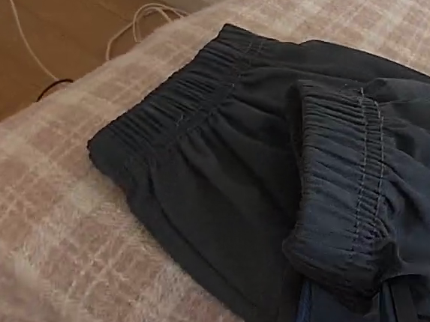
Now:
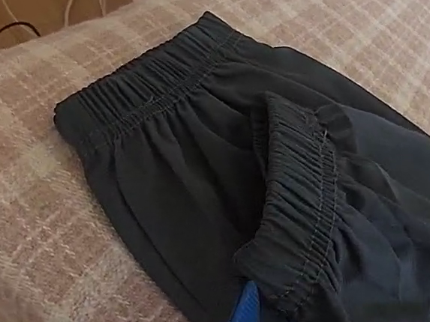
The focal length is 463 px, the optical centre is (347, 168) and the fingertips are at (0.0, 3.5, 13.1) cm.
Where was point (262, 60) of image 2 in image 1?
[289, 59]
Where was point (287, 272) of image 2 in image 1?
[339, 242]
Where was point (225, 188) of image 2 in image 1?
[269, 189]
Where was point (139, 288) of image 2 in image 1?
[198, 302]
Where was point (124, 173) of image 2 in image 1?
[164, 193]
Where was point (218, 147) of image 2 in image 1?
[256, 150]
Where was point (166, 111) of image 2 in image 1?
[199, 126]
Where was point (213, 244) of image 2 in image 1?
[262, 245]
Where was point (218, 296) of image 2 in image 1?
[275, 295]
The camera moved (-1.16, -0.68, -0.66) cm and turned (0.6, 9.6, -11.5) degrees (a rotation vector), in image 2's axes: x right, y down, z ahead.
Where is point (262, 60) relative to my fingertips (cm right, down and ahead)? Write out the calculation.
In image 1: (289, 59)
Lens distortion: too large to triangulate
Estimated depth: about 22.2 cm
Right of the camera: about -4.2 cm
Down from the camera: about -5.4 cm
Offset = (right, down, depth) - fingertips = (-4.2, -5.4, 22.2) - (0.0, 3.5, 13.1) = (-4.2, -8.9, 9.1) cm
Between the fingers? no
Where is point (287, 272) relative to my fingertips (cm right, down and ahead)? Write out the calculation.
In image 1: (339, 242)
Lens distortion: small
Without the rotation = (339, 242) rotated by (-0.6, -9.6, 11.5) degrees = (245, 237)
Shift in x = 245 - 287 = -42 px
Pixels from centre = 245 - 347 = -102 px
Depth = (focal length * move right - pixels from centre * move ahead) / shift = (463 * (-1.16) - (-102) * (-0.66)) / (-42) = (-537.08 - 67.32) / (-42) = -604.4 / (-42) = 14.4 cm
Right of the camera = (x - centre x) * depth / focal length = (287 - 347) * 14.4 / 463 = -1.9 cm
Down from the camera = (y - centre y) * depth / focal length = (272 - 168) * 14.4 / 463 = 3.2 cm
Offset = (right, down, depth) - fingertips = (-1.9, 3.2, 14.4) - (0.0, 3.5, 13.1) = (-1.9, -0.3, 1.3) cm
Between the fingers? maybe
